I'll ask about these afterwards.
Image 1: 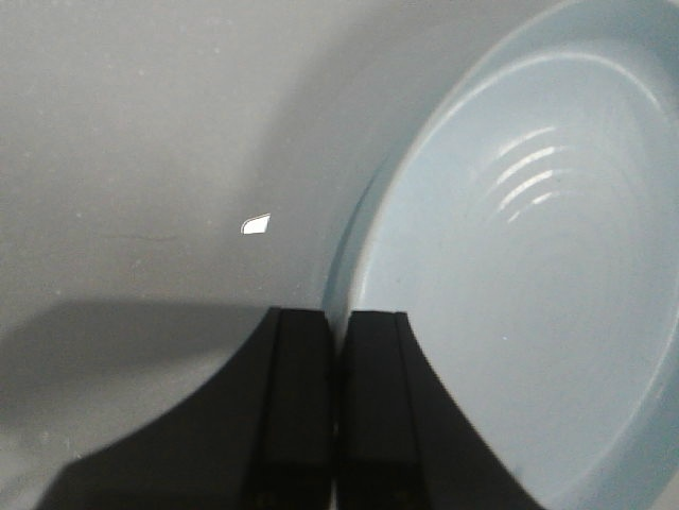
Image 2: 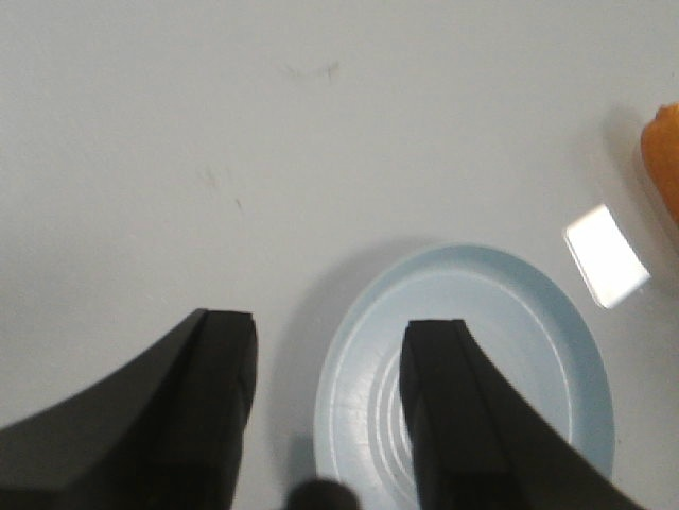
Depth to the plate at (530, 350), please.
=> 12 inches
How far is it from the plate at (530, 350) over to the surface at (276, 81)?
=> 9 inches
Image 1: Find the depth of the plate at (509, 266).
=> 6 inches
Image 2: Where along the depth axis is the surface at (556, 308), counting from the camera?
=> 13 inches
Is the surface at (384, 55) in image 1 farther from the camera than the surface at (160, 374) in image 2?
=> Yes
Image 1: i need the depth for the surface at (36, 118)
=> 4 inches
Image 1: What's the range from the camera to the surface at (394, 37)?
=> 5 inches
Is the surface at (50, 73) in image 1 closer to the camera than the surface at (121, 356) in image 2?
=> Yes
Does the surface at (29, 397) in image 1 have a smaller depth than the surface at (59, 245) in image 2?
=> Yes
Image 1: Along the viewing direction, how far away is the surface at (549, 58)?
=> 6 inches
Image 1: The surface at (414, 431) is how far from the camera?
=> 3 inches
